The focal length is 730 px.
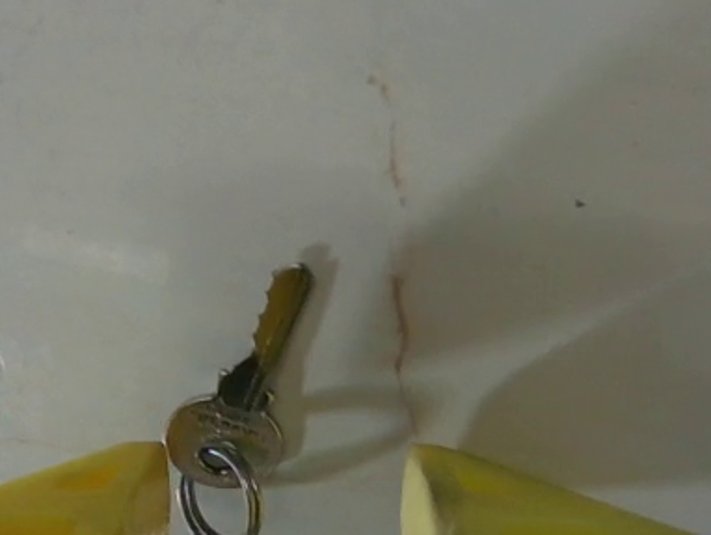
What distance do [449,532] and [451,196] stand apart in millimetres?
36

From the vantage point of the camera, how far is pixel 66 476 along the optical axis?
0.261 feet

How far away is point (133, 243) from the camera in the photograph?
93 mm

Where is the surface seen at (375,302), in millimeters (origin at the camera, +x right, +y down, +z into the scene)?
(2, 4, 92)

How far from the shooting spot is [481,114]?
0.082 metres

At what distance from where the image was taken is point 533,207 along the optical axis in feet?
0.279

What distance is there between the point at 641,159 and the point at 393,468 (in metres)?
0.050

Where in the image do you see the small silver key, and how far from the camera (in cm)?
[257,364], 9.5 cm

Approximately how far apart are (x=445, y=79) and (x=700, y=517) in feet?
0.204

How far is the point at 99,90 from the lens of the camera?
0.283ft

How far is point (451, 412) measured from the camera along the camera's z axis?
3.76 inches

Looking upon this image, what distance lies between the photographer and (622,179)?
0.271 feet

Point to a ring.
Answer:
(220, 502)

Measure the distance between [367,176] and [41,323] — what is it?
0.167 ft

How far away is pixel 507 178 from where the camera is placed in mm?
84

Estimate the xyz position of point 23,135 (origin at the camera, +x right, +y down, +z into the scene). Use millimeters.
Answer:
(-43, -17, 90)
